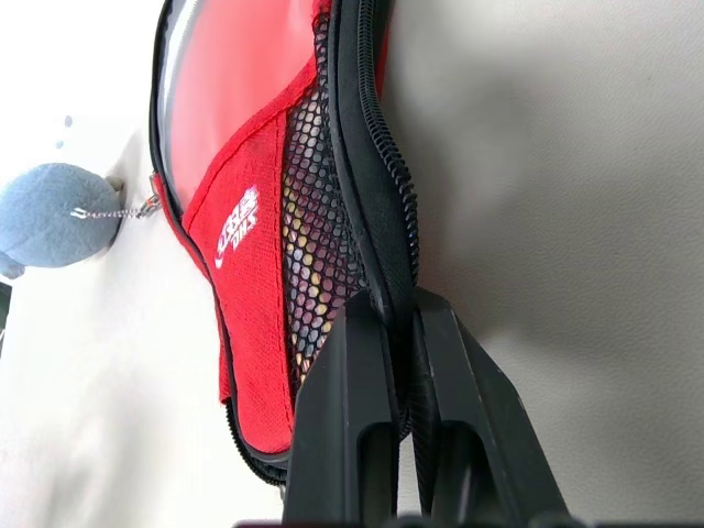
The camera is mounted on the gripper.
How far into the scene is the spot at pixel (514, 51), counting from the camera? about 12 cm
Depth to the spot at pixel (567, 355), please. about 10 cm
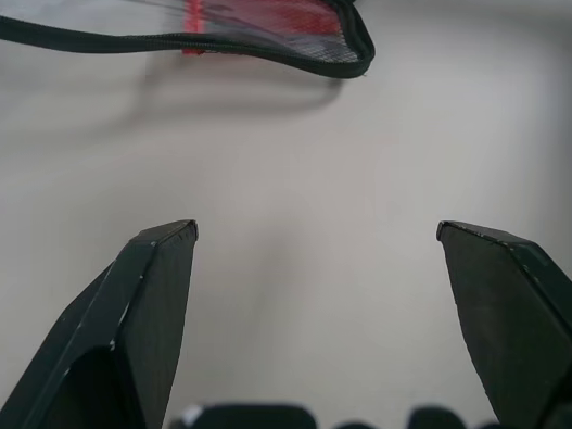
How far into the scene is the spot at pixel (505, 402), counting from the camera? about 7 cm
Depth to the spot at pixel (154, 425), please. about 7 cm
